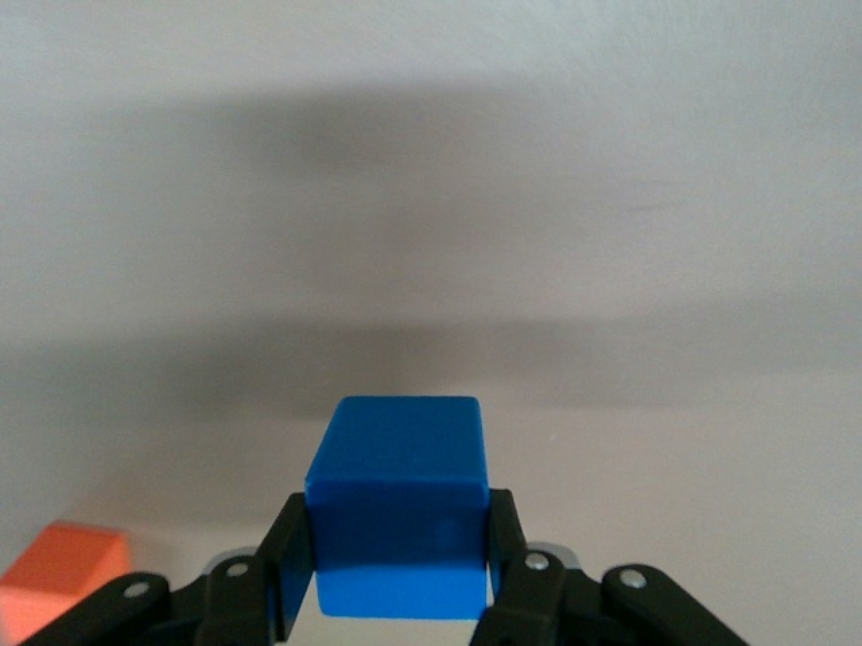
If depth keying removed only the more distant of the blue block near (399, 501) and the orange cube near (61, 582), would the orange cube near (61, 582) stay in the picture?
no
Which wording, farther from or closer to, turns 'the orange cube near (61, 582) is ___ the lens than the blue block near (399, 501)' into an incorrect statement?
closer to
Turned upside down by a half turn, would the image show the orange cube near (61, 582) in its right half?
yes
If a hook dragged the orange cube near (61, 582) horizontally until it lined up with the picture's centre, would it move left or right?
right
